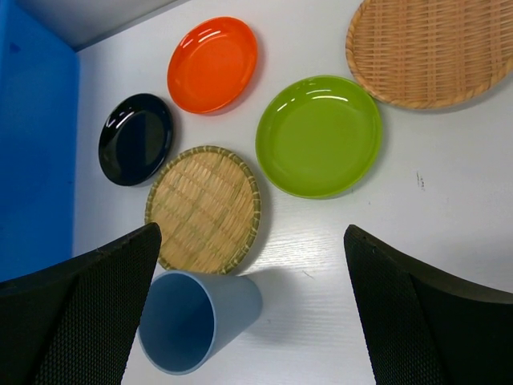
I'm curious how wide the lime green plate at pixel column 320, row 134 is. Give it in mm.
149 mm
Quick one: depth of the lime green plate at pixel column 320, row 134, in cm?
37.8 cm
